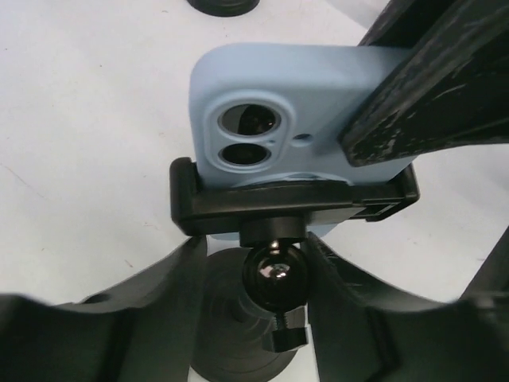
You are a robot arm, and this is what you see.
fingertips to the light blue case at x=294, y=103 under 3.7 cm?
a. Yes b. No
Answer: b
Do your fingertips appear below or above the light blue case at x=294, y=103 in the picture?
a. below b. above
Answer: a
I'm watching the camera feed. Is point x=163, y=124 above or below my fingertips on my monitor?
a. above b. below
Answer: a
